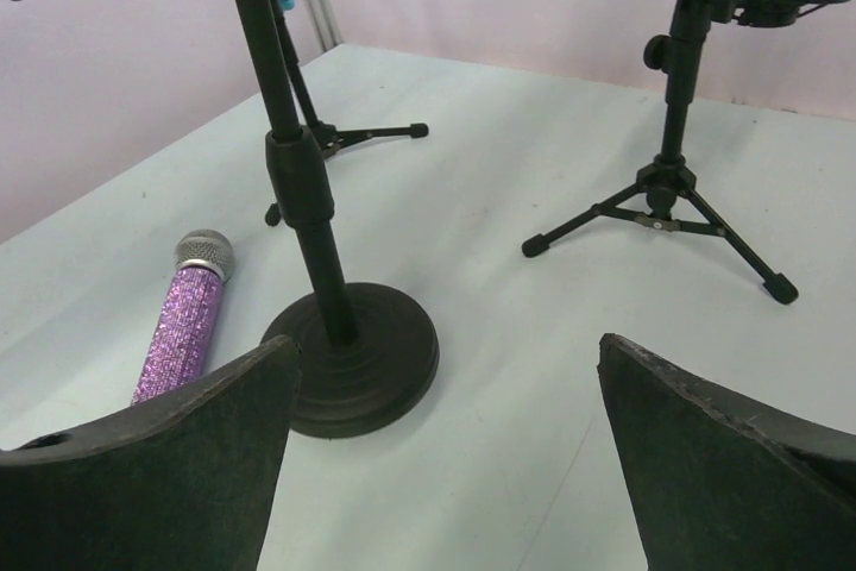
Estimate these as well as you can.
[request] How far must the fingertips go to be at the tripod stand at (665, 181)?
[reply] 11.7 inches
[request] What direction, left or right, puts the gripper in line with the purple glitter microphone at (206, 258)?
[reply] left
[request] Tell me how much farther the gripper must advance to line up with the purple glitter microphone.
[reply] 8.5 inches
